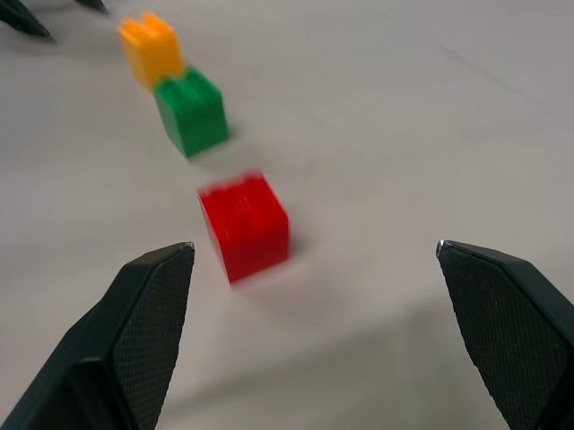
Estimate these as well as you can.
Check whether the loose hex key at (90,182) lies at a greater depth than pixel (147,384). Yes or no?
I'd need a view that shows the loose hex key, and this one doesn't.
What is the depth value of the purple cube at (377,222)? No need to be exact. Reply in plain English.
I can't spot any purple cube.
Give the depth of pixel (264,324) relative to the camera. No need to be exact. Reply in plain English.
The range from the camera to pixel (264,324) is 16 cm.
